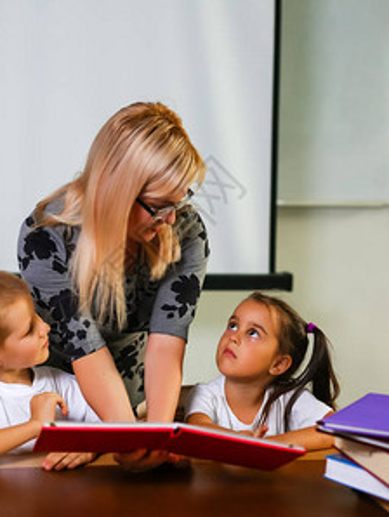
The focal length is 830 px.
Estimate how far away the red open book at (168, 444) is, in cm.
114.8
